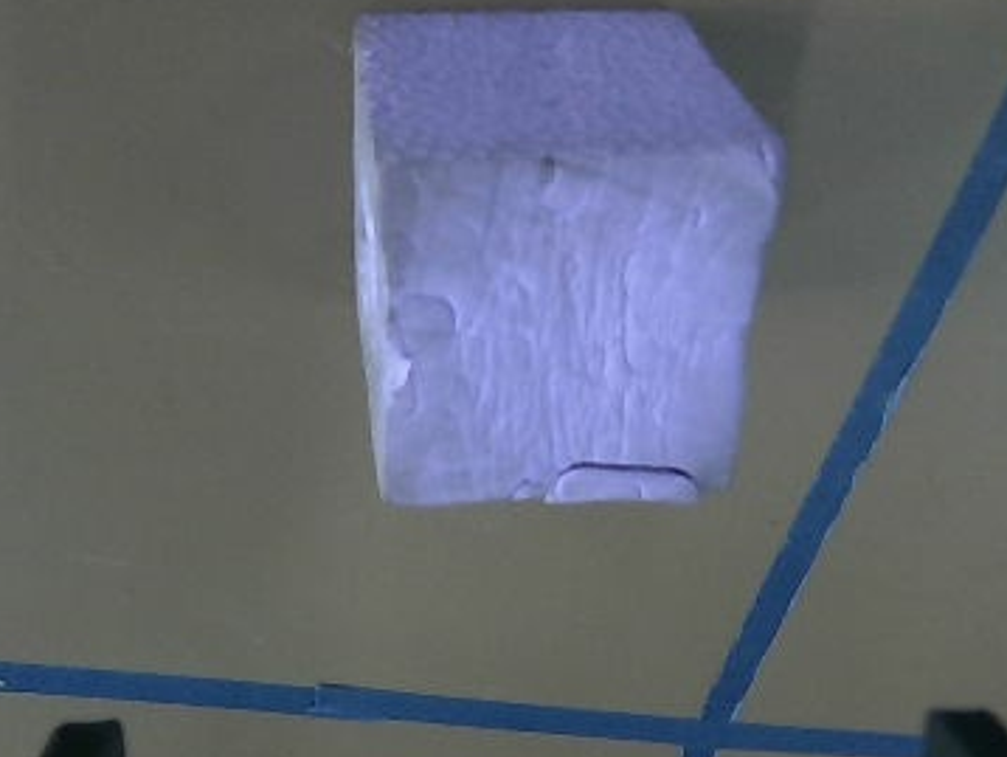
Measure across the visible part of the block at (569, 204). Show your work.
True size ≈ 8.3 cm
Edge pixels: (569, 12), (569, 502)
Apparent size = 502 - 12 = 490 px
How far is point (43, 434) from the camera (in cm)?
26.5
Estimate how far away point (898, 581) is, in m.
0.310
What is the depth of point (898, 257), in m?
0.262
